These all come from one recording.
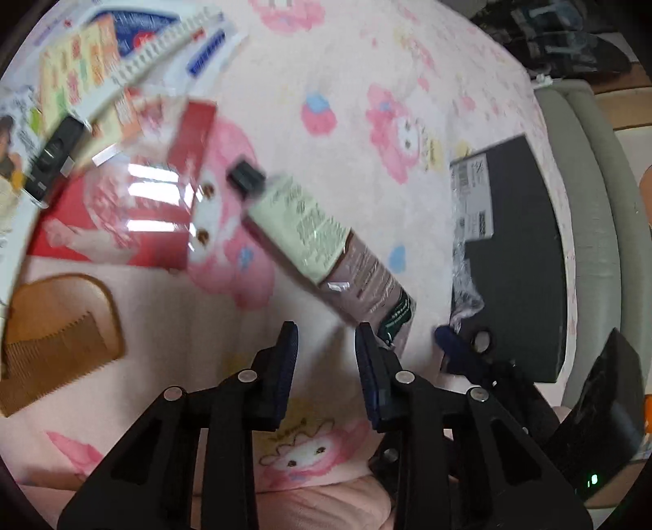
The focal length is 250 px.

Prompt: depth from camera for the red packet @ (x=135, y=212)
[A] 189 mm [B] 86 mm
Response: B

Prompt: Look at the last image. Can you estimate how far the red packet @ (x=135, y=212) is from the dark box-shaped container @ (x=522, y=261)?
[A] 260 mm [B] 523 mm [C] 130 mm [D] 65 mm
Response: A

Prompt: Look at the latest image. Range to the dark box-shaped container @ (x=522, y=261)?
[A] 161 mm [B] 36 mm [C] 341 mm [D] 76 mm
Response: A

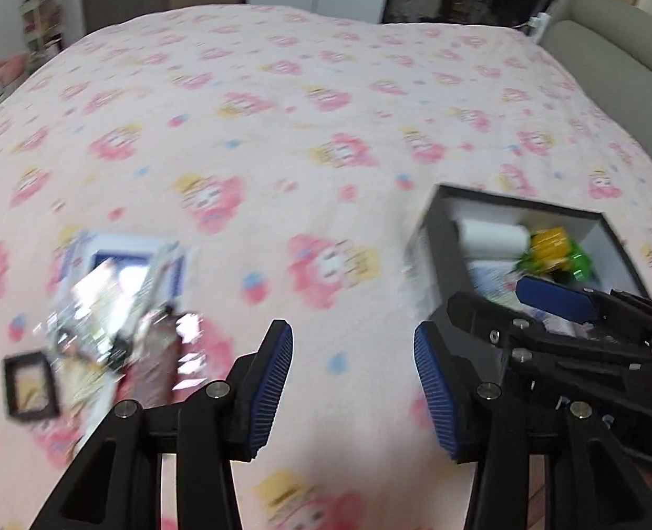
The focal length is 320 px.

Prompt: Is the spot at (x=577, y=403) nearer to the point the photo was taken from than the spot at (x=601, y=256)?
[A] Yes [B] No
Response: A

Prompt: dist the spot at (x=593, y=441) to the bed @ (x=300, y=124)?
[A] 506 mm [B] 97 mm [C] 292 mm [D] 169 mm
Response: A

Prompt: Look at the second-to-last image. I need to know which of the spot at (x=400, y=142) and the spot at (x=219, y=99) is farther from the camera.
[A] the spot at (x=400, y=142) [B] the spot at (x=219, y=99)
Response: A

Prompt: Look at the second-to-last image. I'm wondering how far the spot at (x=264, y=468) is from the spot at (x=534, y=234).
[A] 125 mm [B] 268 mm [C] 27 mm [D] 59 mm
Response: B

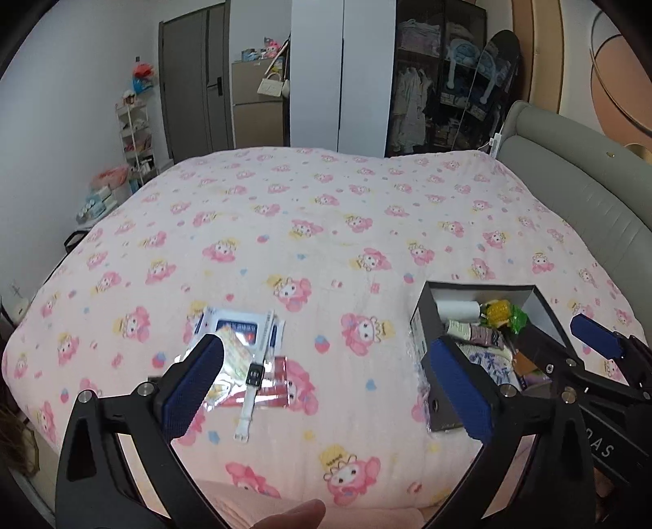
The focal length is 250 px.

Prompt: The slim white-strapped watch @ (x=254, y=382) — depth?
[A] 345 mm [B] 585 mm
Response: A

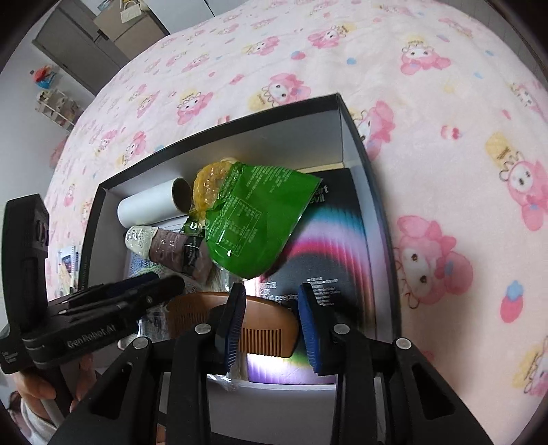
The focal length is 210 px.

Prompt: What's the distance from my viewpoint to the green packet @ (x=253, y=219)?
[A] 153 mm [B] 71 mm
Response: A

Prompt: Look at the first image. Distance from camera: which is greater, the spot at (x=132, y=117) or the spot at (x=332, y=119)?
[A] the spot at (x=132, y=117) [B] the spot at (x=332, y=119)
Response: B

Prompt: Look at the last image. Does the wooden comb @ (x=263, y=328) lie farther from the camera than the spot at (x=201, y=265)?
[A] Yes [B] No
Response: B

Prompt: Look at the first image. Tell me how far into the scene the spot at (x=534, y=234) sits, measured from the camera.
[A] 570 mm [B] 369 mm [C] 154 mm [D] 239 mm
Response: C

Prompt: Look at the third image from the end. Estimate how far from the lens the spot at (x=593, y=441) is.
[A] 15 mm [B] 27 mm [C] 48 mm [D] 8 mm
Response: C

